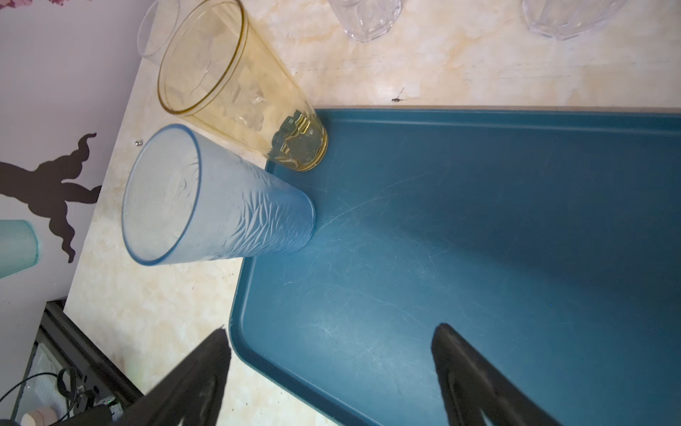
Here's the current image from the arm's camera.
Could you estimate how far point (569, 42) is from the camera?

Looks like 198 millimetres.

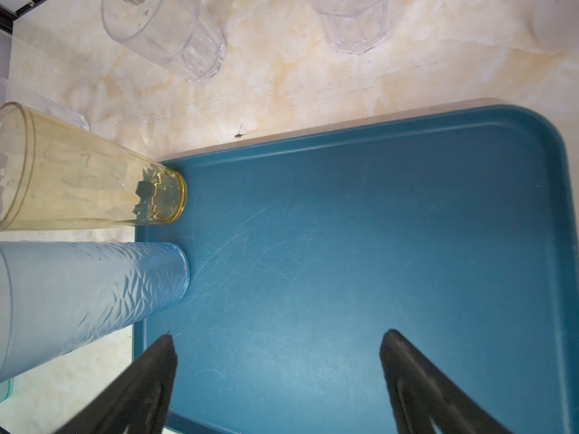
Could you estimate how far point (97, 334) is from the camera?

Looks like 187 millimetres.

